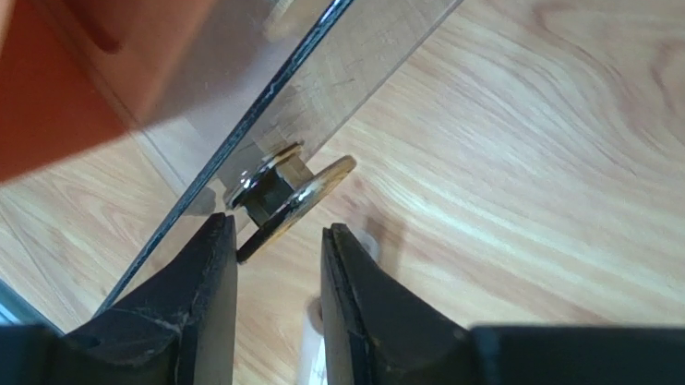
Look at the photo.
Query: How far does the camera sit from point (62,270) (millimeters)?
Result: 478 mm.
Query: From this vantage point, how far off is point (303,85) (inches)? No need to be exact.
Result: I'd say 5 in.
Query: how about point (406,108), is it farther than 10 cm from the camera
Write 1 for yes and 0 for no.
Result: 1
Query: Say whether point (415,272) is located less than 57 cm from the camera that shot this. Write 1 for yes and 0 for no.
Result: 1
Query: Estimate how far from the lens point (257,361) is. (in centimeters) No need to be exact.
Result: Looks like 37 cm.
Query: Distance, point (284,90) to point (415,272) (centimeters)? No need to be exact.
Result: roughly 18 cm
